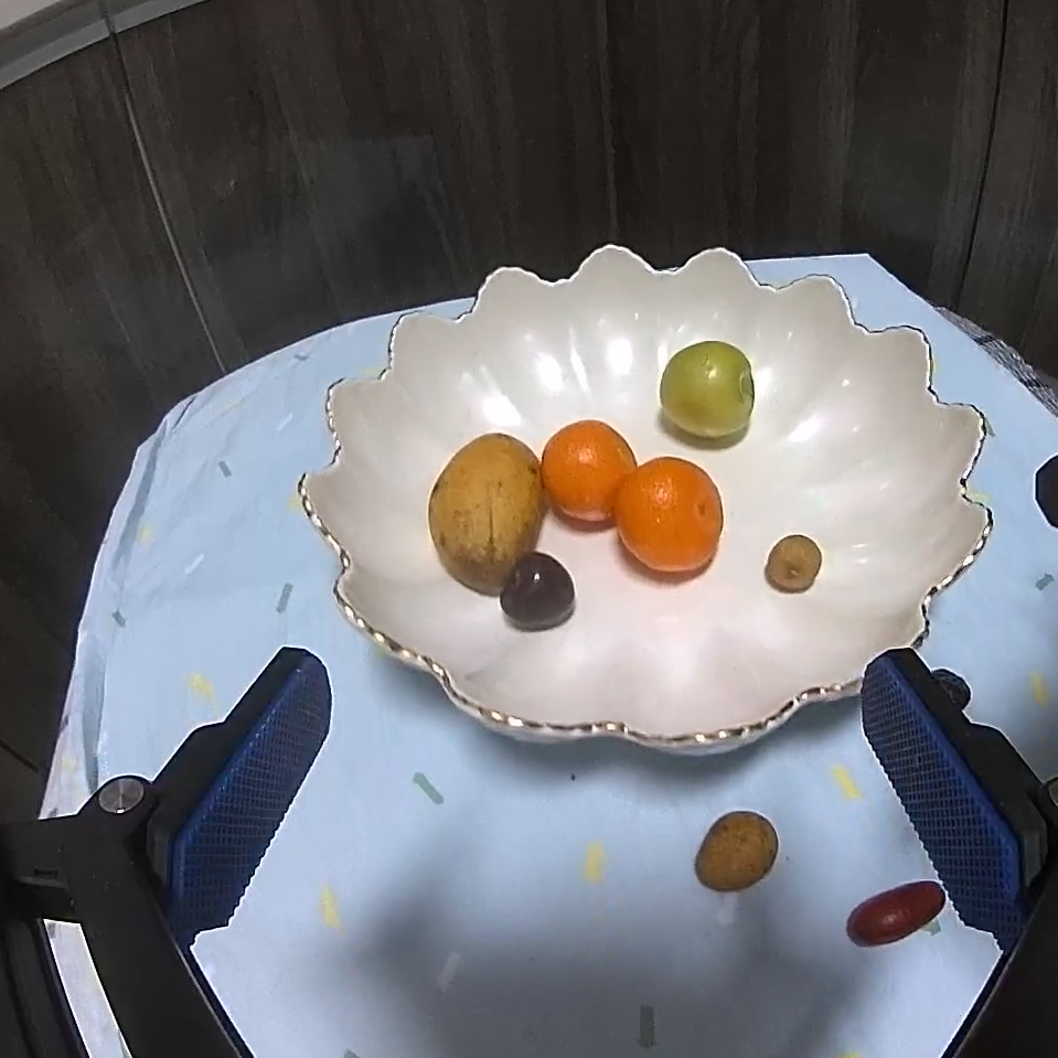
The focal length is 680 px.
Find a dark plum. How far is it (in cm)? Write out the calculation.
Location: (538, 589)
Edge pixels: (520, 630), (559, 563)
Size in pixels = √((559 - 520)² + (630 - 563)²) = 78 px
Real size ≈ 3.1 cm
Depth = focal length · real size / size in pixels = 680 · 3.1 / 78 = 27.0 cm
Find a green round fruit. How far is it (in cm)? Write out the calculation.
Location: (706, 388)
Edge pixels: (707, 341), (707, 442)
Size in pixels = 442 - 341 = 101 px
Real size ≈ 5.0 cm
Depth = focal length · real size / size in pixels = 680 · 5.0 / 101 = 33.7 cm
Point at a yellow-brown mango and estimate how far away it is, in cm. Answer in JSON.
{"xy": [485, 510], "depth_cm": 27.8}
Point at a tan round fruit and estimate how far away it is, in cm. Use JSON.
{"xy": [737, 848], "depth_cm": 18.6}
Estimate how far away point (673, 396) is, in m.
0.33
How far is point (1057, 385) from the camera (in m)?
0.45
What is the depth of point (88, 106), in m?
0.30
